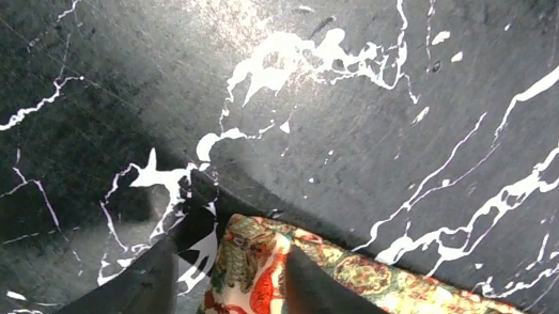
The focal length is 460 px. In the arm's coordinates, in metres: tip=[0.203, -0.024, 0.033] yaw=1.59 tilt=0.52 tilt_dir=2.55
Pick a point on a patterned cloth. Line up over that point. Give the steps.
Patterned cloth: pixel (244, 308)
Spot straight below the gripper: (226, 252)
Error right in the image: about 0.001 m
Error up in the image: about -0.011 m
Image right, in the arm's axes = (cos(yaw), sin(yaw)) = (cos(1.59), sin(1.59)) = (-0.019, 1.000)
Image up, in the arm's axes = (-sin(yaw), cos(yaw)) = (-1.000, -0.019)
Move = error right * image right + error up * image up = 0.001 * (-0.019, 1.000) + (-0.011) * (-1.000, -0.019) = (0.011, 0.001) m
Target = tip + move = (0.203, -0.024) + (0.011, 0.001) = (0.214, -0.023) m
Length of the move = sqrt(0.011^2 + 0.001^2) = 0.011 m
Lined up to begin with (within 0.02 m)? 0.011 < 0.02, so yes
